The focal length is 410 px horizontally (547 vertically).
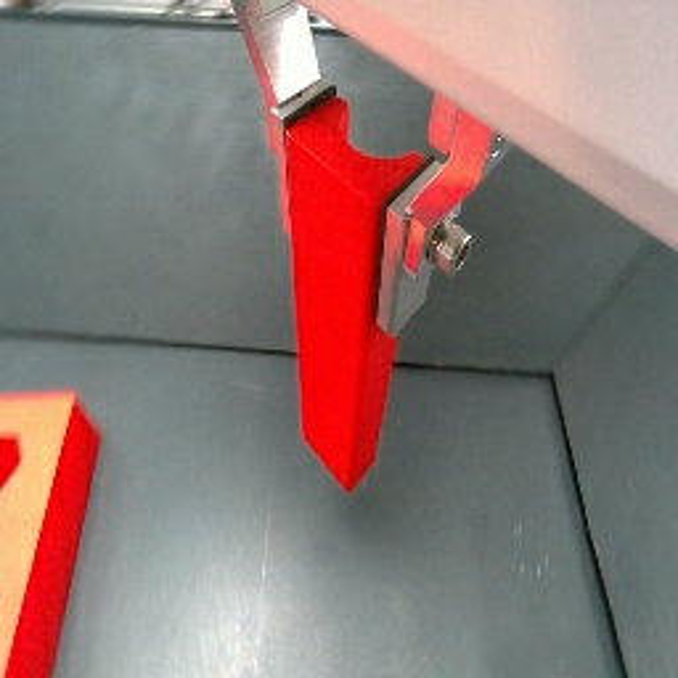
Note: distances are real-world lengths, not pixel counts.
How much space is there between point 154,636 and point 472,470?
10.23 inches

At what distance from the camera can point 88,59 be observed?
1.146 ft

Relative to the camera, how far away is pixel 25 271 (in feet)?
1.253

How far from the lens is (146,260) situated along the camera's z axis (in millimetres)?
377

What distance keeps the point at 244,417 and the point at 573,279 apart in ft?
1.003

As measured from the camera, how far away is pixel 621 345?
347 millimetres

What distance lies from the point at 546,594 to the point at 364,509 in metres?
0.142

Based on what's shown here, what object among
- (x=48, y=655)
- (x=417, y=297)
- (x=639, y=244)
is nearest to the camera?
(x=417, y=297)

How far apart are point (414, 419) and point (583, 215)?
198 millimetres

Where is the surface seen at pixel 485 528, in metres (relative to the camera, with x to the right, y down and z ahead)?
(0.122, 0.112, 0.325)

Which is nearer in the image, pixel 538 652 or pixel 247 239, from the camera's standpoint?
pixel 538 652

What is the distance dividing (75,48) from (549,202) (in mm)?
418

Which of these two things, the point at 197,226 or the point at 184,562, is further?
the point at 197,226

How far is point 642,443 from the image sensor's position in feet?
1.022

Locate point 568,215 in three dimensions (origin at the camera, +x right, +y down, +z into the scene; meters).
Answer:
(0.206, -0.080, 0.356)

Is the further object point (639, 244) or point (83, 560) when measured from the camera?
point (639, 244)

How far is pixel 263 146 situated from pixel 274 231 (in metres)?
0.055

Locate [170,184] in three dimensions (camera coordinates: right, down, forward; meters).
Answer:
(-0.142, -0.103, 0.365)

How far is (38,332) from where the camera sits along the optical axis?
0.393 m

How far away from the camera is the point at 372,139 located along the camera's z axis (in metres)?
0.354

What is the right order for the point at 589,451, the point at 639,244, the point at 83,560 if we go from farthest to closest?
the point at 639,244 > the point at 589,451 > the point at 83,560

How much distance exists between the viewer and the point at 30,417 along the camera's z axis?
0.303 metres

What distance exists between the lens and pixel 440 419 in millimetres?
367
